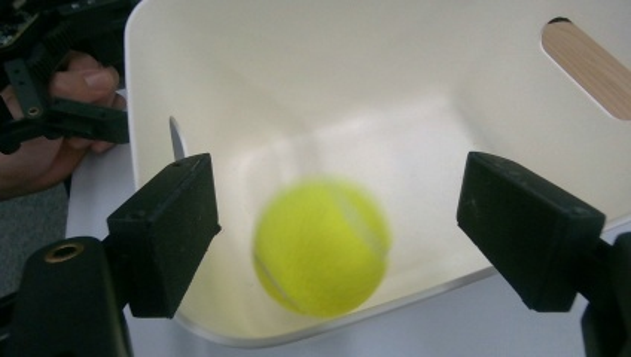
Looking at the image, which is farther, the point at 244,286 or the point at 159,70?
the point at 244,286

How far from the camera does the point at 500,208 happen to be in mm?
86

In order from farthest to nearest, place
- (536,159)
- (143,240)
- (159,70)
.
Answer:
(536,159) > (159,70) > (143,240)

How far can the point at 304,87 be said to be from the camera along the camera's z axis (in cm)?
25.7

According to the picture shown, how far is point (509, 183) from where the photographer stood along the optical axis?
8.3 cm

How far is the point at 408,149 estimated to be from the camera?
0.290 meters

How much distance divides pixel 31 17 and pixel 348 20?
203 millimetres

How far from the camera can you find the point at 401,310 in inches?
8.88

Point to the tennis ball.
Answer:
(320,246)

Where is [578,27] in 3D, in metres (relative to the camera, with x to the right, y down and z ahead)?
(0.176, -0.101, 0.214)

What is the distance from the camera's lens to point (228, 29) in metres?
0.201

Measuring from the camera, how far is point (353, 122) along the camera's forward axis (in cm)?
29.7

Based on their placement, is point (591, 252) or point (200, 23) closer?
point (591, 252)

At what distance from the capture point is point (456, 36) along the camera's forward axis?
0.262m

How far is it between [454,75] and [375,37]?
93 mm

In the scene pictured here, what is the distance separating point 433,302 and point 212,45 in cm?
22.8

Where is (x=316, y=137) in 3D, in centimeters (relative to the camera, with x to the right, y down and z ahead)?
(0.1, -3.7, 29.2)

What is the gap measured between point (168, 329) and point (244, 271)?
0.206ft
